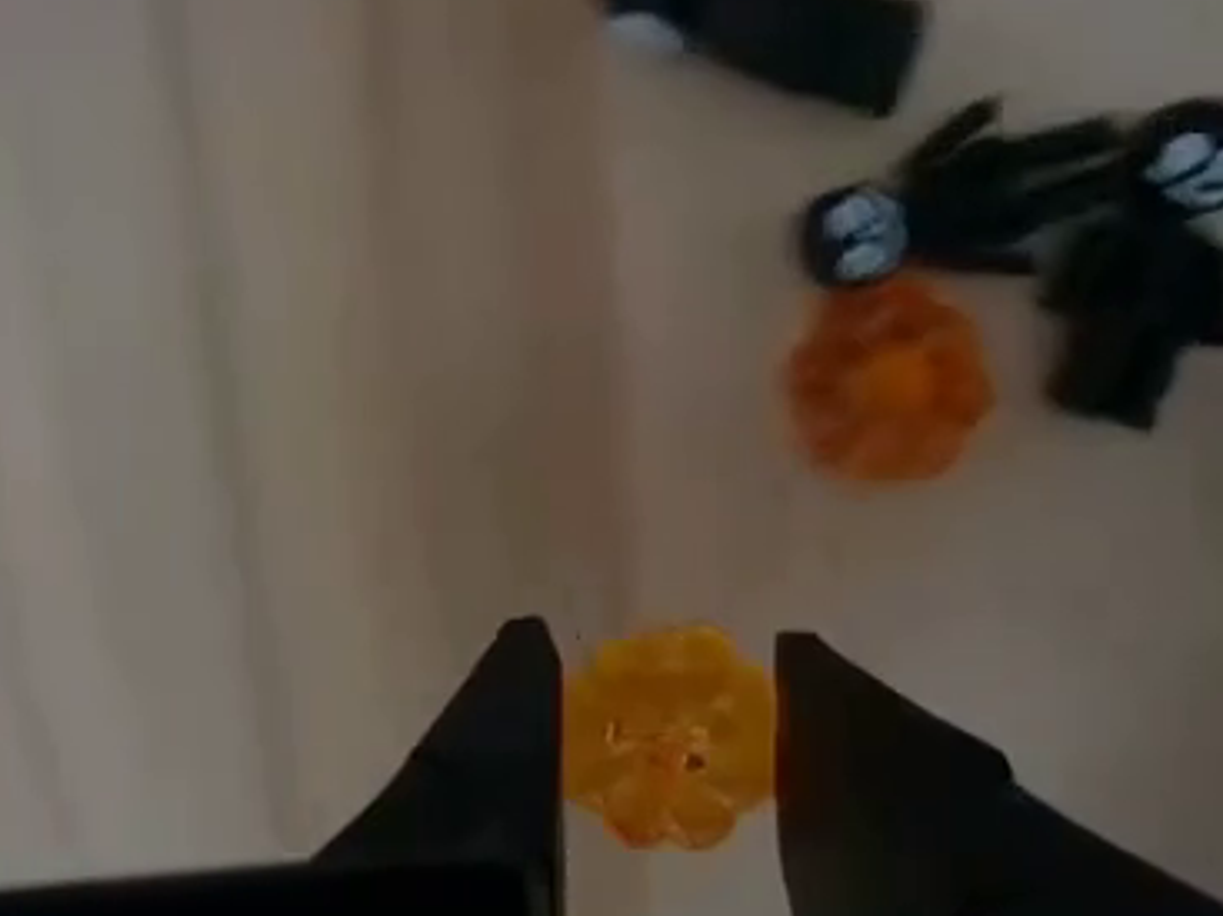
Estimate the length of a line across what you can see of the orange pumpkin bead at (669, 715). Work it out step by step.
True size ~ 1.9 cm
Edge pixels: (669, 631), (669, 841)
Size in the image = 841 - 631 = 210 px
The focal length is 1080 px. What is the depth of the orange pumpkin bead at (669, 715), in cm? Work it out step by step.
Depth = focal length * true size / size in the image = 1080 * 1.9 / 210 = 9.8 cm
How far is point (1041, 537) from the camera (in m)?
0.127
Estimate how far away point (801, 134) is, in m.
0.119
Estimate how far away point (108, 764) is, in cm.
14.6
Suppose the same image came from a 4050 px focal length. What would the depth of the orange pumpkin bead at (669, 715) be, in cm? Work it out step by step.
Depth = focal length * true size / size in the image = 4050 * 1.9 / 210 = 36.6 cm
